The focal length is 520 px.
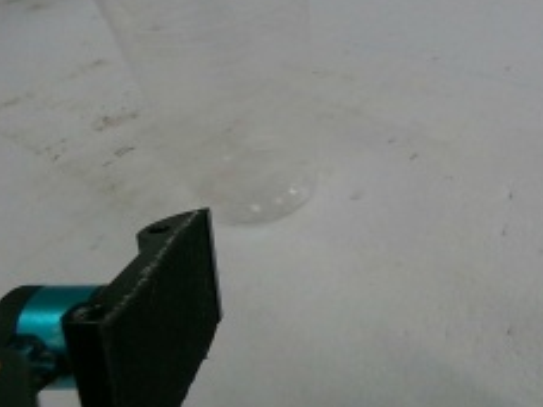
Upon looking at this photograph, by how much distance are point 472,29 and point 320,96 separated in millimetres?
107

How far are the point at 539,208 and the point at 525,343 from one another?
5.7 cm

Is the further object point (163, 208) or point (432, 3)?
point (432, 3)

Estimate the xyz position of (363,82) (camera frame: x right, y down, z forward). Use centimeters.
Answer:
(4.6, -6.1, 25.6)

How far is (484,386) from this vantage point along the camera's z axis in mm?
125

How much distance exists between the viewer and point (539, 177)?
0.591 feet

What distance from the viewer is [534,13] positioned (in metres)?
0.290

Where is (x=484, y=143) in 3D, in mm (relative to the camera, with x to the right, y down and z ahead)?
(87, -25, 201)

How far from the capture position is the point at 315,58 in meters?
0.283

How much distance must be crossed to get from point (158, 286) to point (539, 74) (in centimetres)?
22.5

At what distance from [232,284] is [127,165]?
9.0 cm

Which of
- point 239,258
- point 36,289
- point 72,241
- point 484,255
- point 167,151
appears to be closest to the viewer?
point 36,289

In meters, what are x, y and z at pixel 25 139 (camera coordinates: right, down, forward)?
(-0.113, -0.030, 0.266)

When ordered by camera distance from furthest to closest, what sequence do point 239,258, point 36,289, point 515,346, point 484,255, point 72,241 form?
point 72,241
point 239,258
point 484,255
point 515,346
point 36,289

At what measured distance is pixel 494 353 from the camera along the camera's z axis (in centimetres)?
13.1

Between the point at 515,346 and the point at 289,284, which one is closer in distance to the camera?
the point at 515,346

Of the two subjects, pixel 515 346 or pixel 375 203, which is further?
pixel 375 203

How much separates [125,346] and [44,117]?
0.237 m

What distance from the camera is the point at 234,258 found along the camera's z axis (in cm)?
17.8

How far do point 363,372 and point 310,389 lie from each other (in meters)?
0.015

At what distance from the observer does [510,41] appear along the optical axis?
0.873 feet

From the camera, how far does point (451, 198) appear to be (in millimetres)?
180

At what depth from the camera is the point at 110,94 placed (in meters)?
0.289
